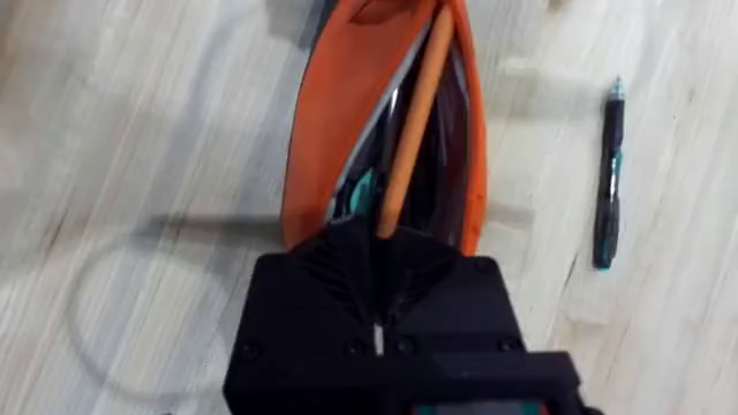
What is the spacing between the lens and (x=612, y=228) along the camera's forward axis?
321mm

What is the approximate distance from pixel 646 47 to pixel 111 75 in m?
0.382

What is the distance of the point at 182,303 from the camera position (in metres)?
0.260

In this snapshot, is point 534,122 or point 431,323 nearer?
point 431,323

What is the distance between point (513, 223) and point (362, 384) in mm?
240

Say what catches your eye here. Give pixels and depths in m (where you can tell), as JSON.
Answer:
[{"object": "orange pen", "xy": [411, 115]}, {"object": "open bag", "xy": [334, 127], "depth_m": 0.209}]

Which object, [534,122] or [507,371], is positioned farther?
[534,122]

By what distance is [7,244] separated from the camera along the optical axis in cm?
23.9

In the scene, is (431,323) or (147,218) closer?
(431,323)

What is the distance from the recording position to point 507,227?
309 millimetres

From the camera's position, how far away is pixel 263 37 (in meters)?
0.267

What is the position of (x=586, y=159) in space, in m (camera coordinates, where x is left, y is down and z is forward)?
(-0.162, -0.032, 0.323)

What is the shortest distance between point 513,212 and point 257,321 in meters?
0.235

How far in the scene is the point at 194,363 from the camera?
26.3cm

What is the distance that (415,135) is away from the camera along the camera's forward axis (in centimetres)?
18.7

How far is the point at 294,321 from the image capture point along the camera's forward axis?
0.120m

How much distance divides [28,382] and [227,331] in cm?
11.2

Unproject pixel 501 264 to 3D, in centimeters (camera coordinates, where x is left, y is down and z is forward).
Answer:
(-9.3, 4.6, 30.9)
